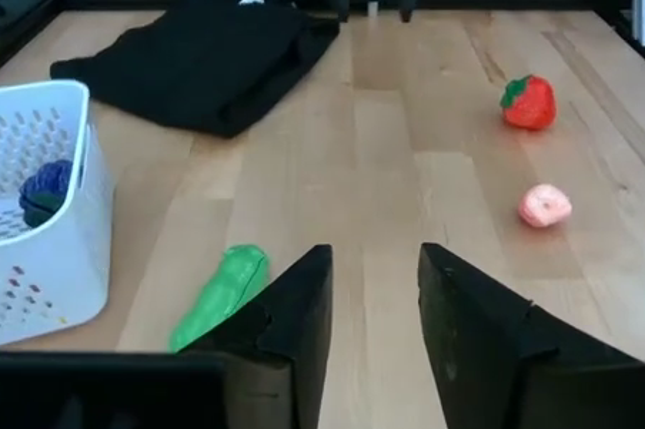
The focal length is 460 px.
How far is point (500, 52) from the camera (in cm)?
52.1
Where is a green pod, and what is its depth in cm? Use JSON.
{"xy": [239, 281], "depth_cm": 25.8}
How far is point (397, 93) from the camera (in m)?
0.456
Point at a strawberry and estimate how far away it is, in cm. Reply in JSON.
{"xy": [528, 101], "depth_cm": 39.0}
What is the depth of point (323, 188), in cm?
35.3
